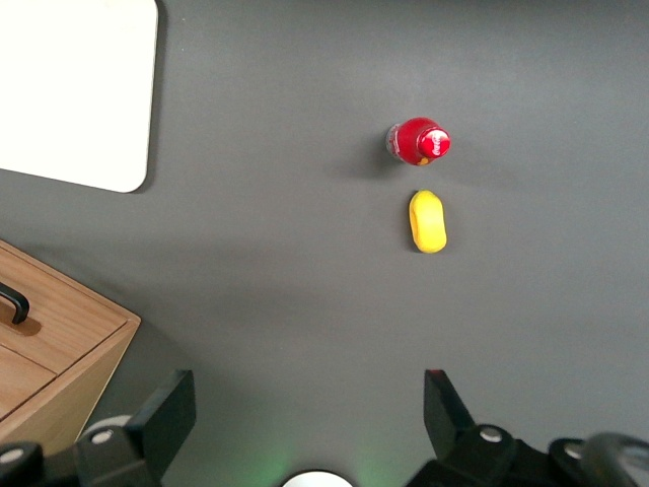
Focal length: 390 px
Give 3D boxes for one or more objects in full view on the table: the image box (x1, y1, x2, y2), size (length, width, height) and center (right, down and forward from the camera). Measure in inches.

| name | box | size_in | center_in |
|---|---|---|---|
| red bottle | [386, 118, 451, 165] | [1.7, 1.6, 7.1] | [3.6, -4.5, 17.2] |
| yellow mango | [410, 190, 447, 254] | [3.2, 1.6, 1.9] | [5.4, -1.2, 20.7] |

